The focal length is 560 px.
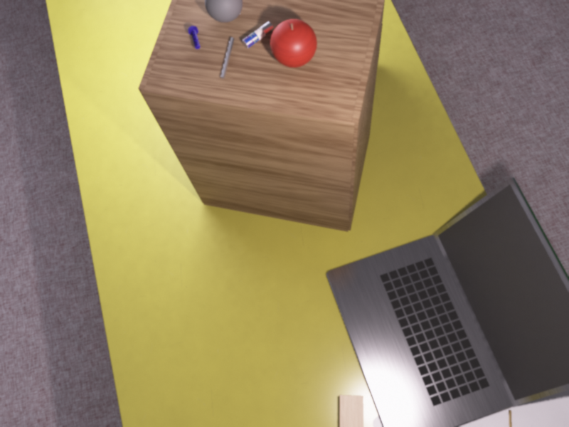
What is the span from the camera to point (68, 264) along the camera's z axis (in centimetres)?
188.2

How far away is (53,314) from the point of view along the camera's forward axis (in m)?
1.821

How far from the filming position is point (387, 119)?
1.282 metres

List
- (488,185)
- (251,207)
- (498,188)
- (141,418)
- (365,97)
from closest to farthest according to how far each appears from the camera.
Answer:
(365,97) < (498,188) < (141,418) < (251,207) < (488,185)

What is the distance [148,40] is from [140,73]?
98mm

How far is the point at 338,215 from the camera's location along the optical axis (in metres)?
1.114

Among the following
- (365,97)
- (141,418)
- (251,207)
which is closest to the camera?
(365,97)

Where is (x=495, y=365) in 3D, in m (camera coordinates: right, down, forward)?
(0.394, 0.283, 1.054)

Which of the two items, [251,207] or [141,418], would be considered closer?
[141,418]

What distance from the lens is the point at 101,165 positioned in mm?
1300

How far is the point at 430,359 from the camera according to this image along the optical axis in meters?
1.068

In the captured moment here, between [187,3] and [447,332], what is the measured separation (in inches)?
29.68

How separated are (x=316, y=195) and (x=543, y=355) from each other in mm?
479

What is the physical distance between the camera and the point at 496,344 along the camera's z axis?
1.047m

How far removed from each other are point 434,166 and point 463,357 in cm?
40.8

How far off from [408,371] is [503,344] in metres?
0.180

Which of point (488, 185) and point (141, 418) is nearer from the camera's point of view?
point (141, 418)

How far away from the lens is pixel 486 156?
189.9 cm

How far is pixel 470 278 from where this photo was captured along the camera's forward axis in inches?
42.80

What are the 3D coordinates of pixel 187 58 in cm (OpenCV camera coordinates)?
(-14.6, -23.3, 85.0)

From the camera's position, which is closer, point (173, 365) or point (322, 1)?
point (322, 1)

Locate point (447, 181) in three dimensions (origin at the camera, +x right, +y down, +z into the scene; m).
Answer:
(0.349, -0.068, 1.213)

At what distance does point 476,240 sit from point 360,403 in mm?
374
